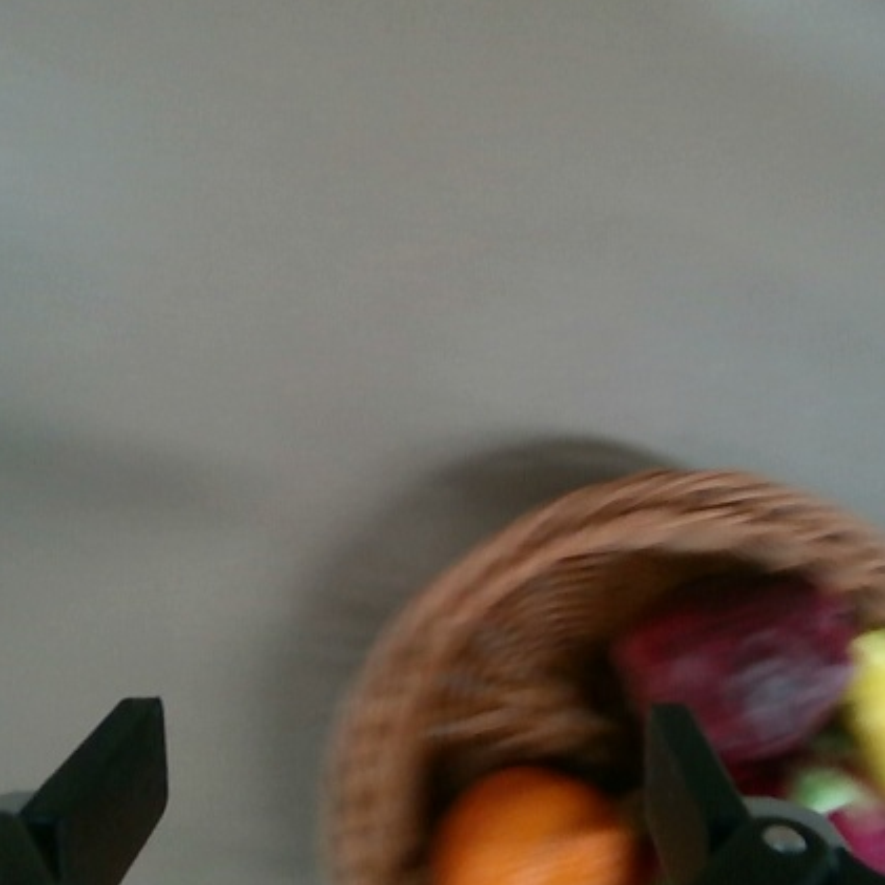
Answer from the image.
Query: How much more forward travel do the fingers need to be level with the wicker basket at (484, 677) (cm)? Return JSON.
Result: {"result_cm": 14.9}
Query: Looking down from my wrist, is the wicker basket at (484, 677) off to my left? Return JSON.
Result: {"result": false}
